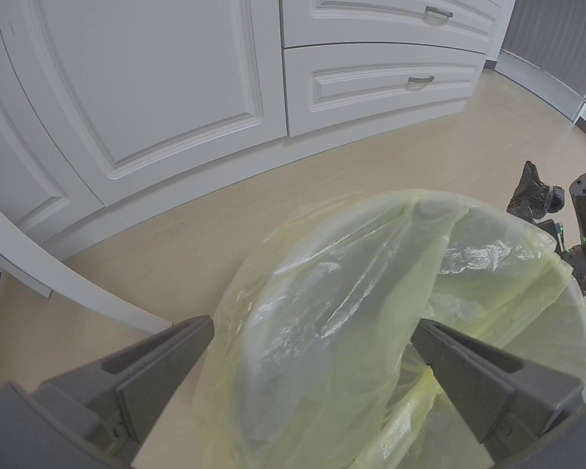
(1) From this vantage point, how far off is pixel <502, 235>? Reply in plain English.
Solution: The distance between the lens and pixel <502, 235> is 12.0 centimetres.
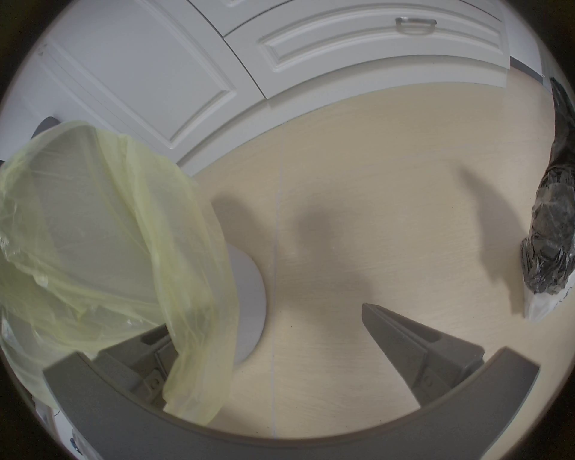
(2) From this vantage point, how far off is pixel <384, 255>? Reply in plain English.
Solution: The distance between the lens and pixel <384, 255> is 14.6 centimetres.
